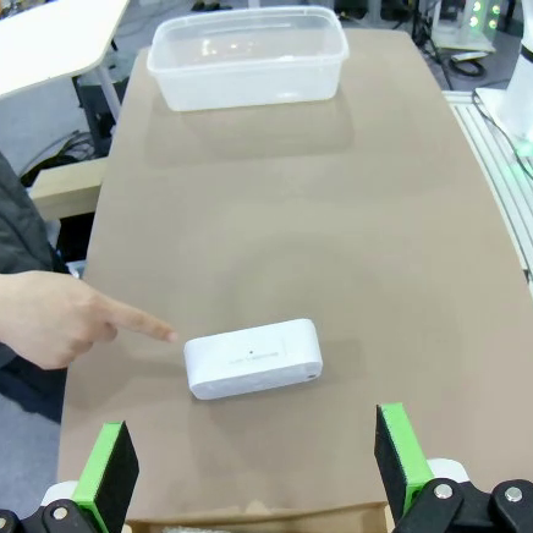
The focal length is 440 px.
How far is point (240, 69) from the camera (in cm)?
62.6
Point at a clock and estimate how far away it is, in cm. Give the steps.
Pixel: (254, 357)
Edge pixels: (188, 372), (319, 347)
Size in pixels = √((319 - 188)² + (372 - 347)²) = 133 px
Actual size ≈ 13.0 cm
Distance = focal length × actual size / size in pixels = 440 × 13.0 / 133 = 43.0 cm
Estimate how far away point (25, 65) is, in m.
0.92
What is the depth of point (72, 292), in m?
0.36
